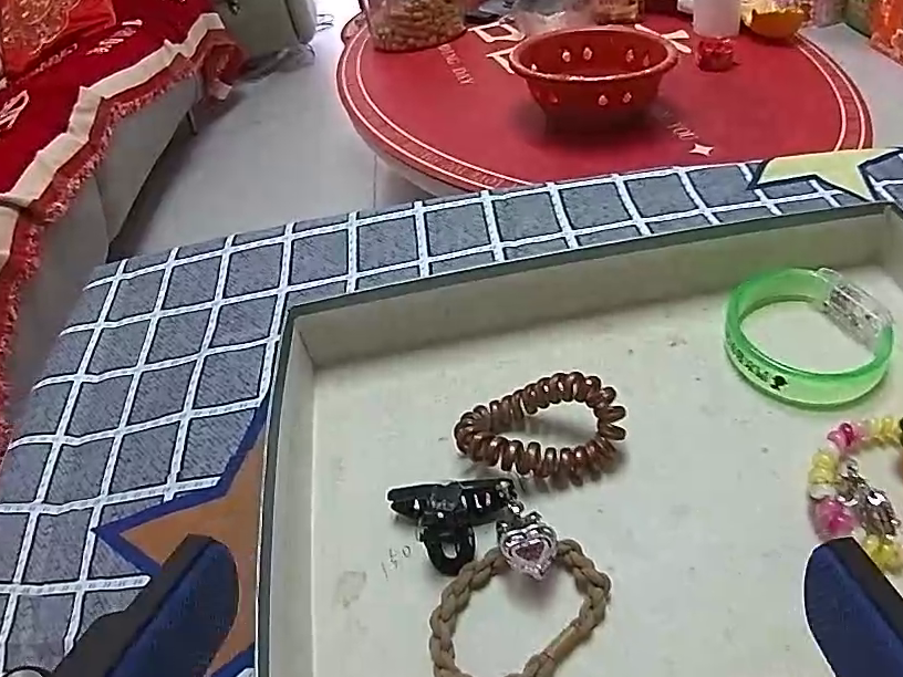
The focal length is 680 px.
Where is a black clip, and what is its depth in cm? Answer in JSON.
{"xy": [447, 509], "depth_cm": 21.5}
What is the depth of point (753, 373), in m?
0.26
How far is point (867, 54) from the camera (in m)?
1.94
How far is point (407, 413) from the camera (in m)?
0.27
